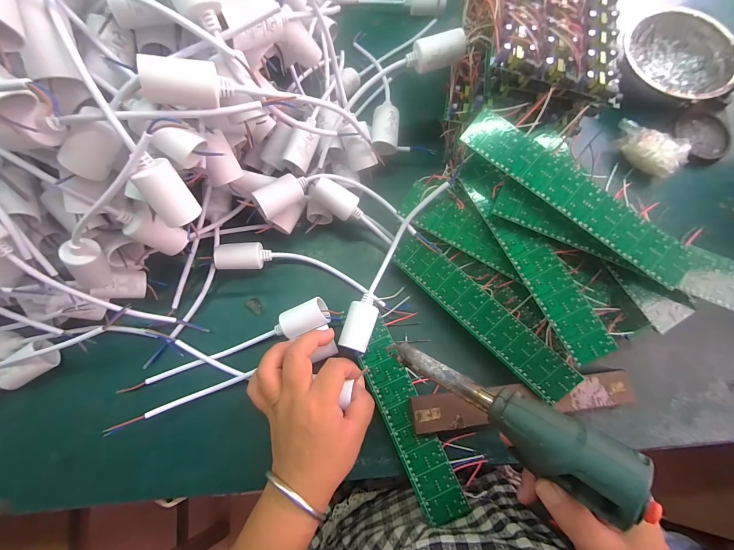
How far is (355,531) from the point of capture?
321 mm

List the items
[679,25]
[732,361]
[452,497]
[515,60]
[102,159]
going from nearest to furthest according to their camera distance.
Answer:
[102,159] < [515,60] < [452,497] < [732,361] < [679,25]

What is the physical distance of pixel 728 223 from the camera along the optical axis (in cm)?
36.2

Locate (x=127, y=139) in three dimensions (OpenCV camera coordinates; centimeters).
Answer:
(-15.6, -8.8, 21.2)

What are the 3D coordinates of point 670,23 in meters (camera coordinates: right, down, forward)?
(0.363, -0.301, 0.391)

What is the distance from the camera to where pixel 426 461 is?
0.295 meters

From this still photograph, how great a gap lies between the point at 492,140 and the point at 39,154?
0.368 m

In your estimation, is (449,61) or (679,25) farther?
(679,25)

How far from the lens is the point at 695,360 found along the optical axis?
0.330 meters

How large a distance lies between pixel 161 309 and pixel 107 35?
235 millimetres

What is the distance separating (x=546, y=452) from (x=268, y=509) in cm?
20.9

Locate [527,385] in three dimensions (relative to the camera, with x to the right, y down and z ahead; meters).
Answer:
(0.147, 0.102, 0.299)

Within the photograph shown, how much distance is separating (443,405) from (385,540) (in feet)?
0.419

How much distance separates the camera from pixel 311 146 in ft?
1.056

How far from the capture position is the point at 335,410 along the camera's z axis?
0.264m

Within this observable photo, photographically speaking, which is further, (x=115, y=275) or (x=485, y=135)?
(x=115, y=275)

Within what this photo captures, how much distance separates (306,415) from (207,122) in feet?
0.832

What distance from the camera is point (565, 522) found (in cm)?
21.4

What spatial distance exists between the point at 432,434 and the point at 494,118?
0.284 m

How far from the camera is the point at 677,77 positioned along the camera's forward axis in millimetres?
399

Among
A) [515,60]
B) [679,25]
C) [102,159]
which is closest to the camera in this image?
[102,159]

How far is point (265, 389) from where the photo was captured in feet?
0.901
